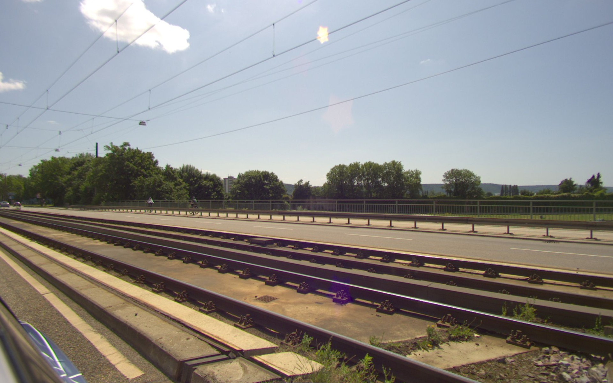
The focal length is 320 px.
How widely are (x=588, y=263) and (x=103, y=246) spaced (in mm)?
13965

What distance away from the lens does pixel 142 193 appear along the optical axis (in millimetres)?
52975

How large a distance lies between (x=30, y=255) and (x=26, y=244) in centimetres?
294

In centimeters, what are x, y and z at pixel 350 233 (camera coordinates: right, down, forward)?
(243, 211, 1588)

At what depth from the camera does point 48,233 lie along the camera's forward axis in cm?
1479

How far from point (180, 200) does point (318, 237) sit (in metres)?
47.0

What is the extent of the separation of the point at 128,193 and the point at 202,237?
52644 millimetres

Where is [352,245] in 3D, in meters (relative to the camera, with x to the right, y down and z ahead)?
(1.77, 1.85, 11.01)

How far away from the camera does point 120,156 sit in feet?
182

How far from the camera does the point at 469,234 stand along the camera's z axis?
1461 centimetres

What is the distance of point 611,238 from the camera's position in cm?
1291

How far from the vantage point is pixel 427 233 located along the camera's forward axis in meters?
15.4

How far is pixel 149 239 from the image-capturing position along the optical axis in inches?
477

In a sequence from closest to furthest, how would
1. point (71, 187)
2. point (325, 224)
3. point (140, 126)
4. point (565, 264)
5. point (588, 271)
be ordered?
point (588, 271)
point (565, 264)
point (325, 224)
point (140, 126)
point (71, 187)

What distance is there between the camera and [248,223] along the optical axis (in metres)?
23.2

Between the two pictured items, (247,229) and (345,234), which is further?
(247,229)

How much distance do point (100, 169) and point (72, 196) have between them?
24.1 meters

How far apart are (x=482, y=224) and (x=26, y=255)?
15791mm

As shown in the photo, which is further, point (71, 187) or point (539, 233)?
point (71, 187)

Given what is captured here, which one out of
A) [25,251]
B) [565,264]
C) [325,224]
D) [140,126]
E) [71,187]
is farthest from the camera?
[71,187]

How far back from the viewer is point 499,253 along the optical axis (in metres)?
9.50

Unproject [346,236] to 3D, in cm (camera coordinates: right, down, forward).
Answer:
(202, 204, 1437)

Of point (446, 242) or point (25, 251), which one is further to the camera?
point (446, 242)
